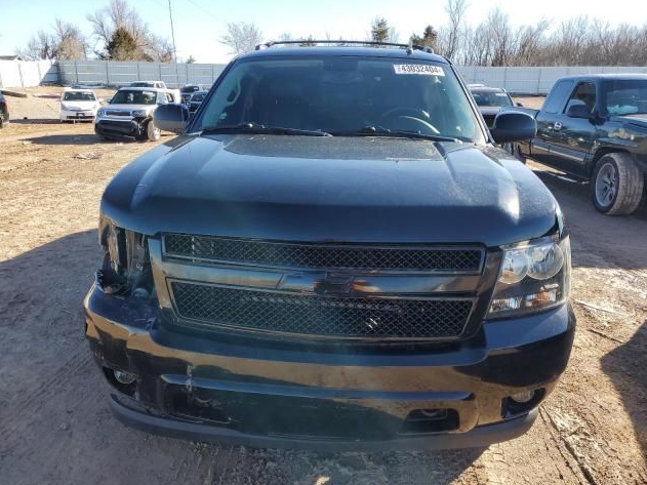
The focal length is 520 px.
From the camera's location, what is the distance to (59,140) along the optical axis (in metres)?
17.0

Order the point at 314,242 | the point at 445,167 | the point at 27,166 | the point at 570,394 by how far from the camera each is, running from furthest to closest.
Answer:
the point at 27,166, the point at 570,394, the point at 445,167, the point at 314,242

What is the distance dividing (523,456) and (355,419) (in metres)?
1.08

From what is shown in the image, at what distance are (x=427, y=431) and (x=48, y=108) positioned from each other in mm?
35425

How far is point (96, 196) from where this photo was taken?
8.04m

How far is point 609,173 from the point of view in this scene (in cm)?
718

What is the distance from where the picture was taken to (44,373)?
122 inches

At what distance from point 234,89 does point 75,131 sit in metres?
18.9

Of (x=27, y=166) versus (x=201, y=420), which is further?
(x=27, y=166)

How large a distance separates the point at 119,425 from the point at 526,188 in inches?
89.9

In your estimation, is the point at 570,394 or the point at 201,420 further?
the point at 570,394

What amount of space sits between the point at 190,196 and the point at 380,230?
74 centimetres

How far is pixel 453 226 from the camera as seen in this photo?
1798mm

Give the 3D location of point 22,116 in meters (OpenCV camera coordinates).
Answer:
(-15.72, -6.58, 26.93)

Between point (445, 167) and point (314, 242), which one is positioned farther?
point (445, 167)

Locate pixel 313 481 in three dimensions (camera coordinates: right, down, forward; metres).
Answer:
(-0.05, 1.05, 2.27)

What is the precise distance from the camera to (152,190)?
2041 mm

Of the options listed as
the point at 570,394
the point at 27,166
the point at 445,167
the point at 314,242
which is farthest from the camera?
the point at 27,166

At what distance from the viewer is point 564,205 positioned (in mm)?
7884

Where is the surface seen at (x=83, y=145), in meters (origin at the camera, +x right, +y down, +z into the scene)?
(-7.42, -3.01, 15.96)

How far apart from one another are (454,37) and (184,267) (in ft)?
226

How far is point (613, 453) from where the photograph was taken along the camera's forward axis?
2.46 metres

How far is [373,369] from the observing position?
1.79 meters
